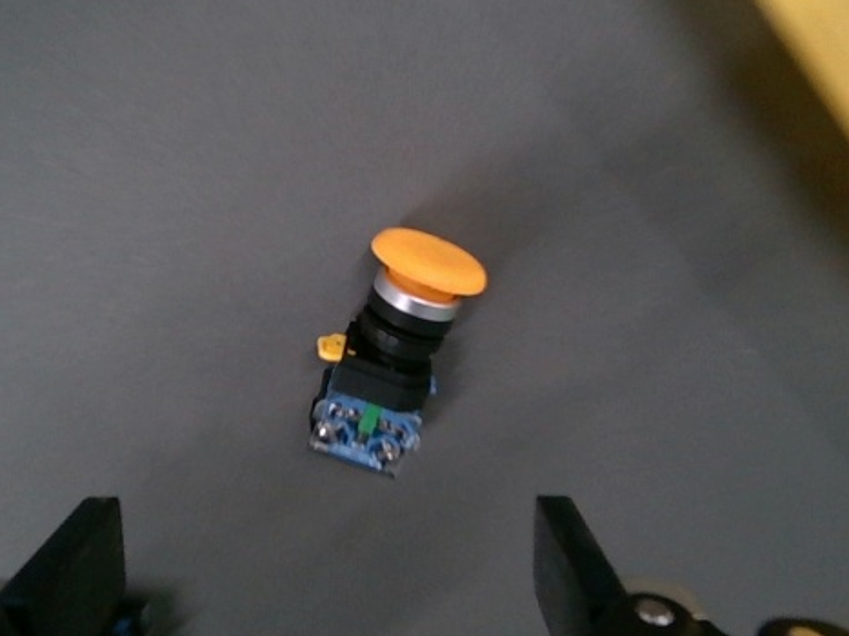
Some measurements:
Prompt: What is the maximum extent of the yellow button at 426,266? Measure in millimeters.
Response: Looks like 36mm.

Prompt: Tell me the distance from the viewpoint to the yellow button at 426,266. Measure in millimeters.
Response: Estimated at 214mm.

